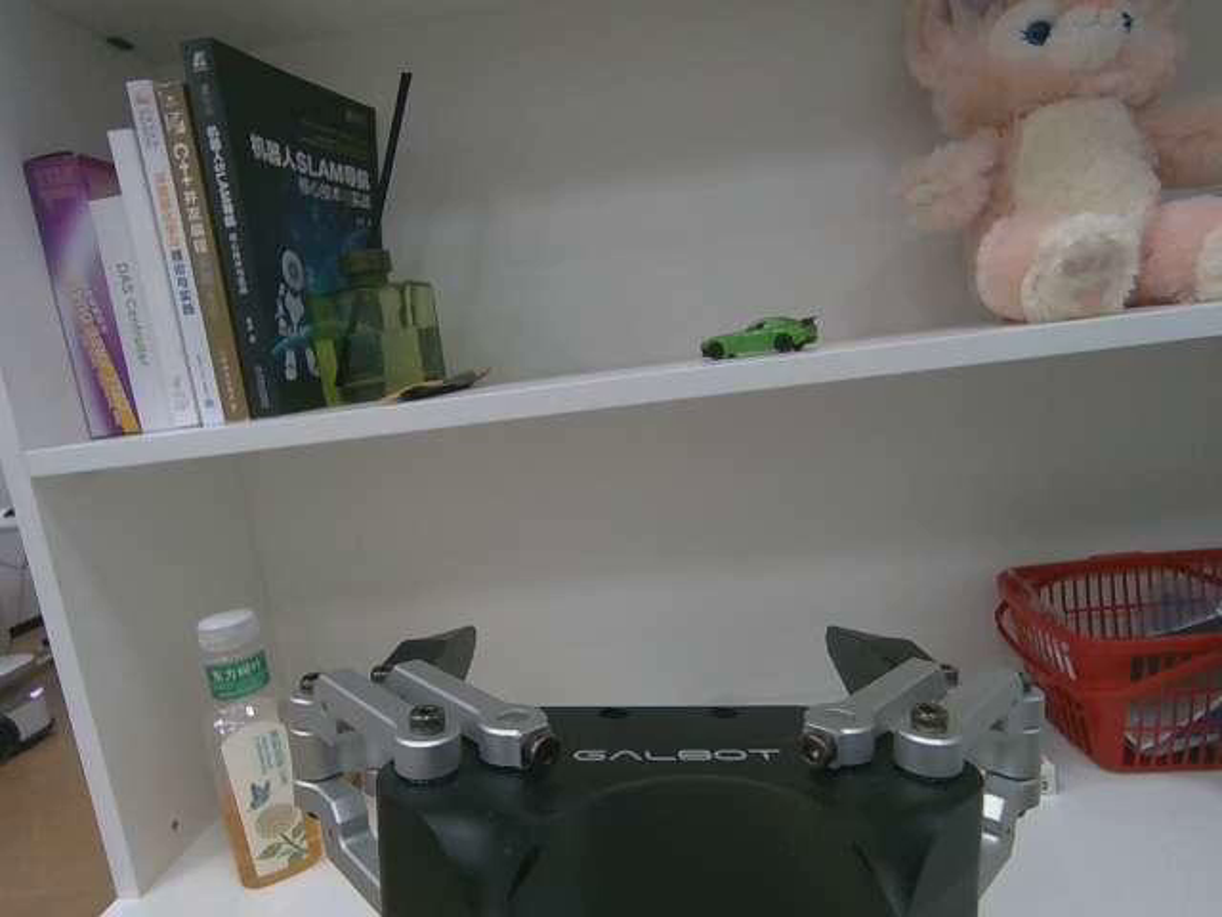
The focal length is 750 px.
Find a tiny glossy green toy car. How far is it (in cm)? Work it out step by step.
Pixel: (758, 339)
Endpoints: (702, 344), (817, 329)
Apparent span = √((817 − 702)² + (344 − 329)²) = 116 px
Actual span ≈ 8.0 cm
Depth = focal length × actual span ÷ apparent span = 750 × 8.0 ÷ 116 = 51.7 cm
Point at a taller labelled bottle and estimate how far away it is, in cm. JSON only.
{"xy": [258, 774], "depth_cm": 55.0}
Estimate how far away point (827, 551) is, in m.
0.71
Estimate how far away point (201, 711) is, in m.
0.66
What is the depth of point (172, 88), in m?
0.51
